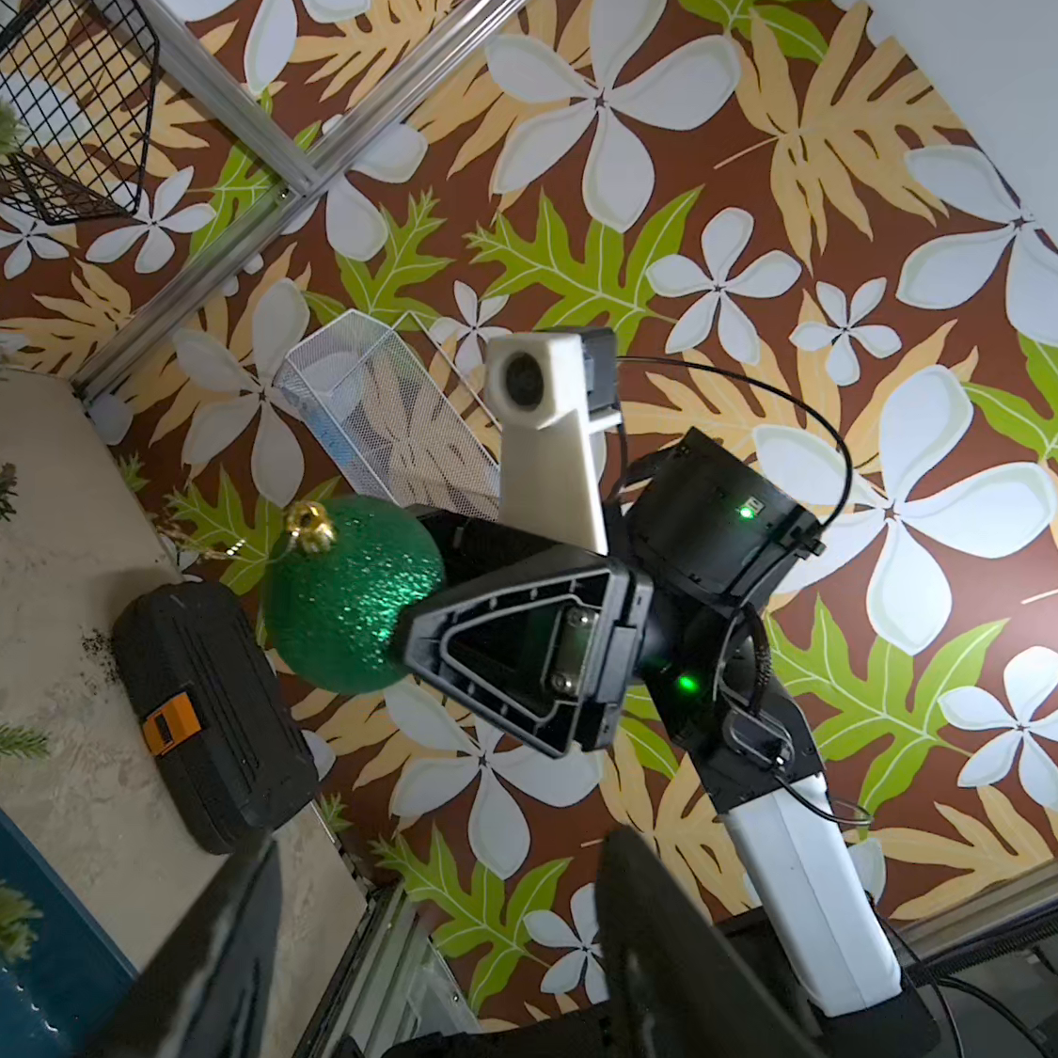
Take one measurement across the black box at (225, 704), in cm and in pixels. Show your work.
Real size ≈ 13.8 cm
Endpoints: (146, 742), (276, 681)
Size in pixels = √((276 − 146)² + (742 − 681)²) = 144 px
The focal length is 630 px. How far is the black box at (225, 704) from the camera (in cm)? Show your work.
Depth = focal length × real size ÷ size in pixels = 630 × 13.8 ÷ 144 = 60.4 cm
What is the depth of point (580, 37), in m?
0.692
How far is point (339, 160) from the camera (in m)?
0.745
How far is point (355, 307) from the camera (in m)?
0.772
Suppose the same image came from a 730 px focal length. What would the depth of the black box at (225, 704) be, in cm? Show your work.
Depth = focal length × real size ÷ size in pixels = 730 × 13.8 ÷ 144 = 70.0 cm
